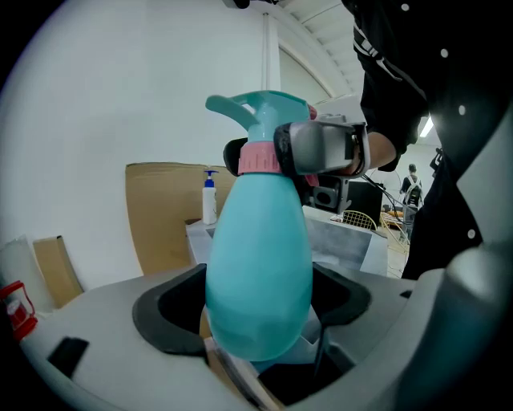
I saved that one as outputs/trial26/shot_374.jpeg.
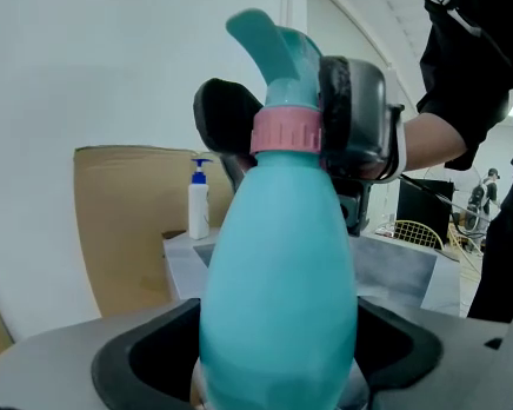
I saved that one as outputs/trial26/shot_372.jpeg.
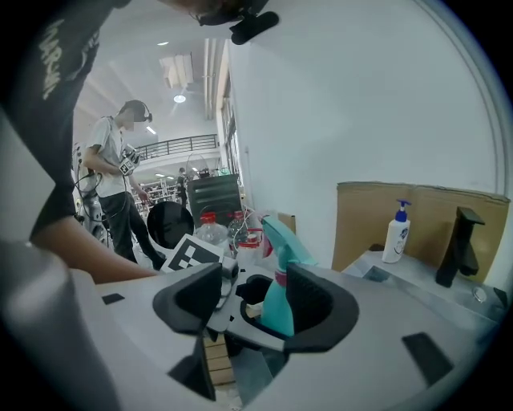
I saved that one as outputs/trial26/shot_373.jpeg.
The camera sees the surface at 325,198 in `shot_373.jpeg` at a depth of 21.8 inches.
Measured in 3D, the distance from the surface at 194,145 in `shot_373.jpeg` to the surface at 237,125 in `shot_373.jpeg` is 172.8 inches.
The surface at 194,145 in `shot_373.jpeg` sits 201.5 inches from the camera.
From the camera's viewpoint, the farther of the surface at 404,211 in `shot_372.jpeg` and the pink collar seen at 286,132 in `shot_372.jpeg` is the surface at 404,211 in `shot_372.jpeg`.
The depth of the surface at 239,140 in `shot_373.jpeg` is 74.7 inches.
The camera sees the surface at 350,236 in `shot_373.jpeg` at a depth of 16.7 inches.
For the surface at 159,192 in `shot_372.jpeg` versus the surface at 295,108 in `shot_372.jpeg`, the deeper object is the surface at 159,192 in `shot_372.jpeg`.
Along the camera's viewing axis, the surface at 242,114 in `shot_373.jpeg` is 58.4 inches out.
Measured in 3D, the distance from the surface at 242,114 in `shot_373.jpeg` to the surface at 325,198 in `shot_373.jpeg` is 63.1 inches.
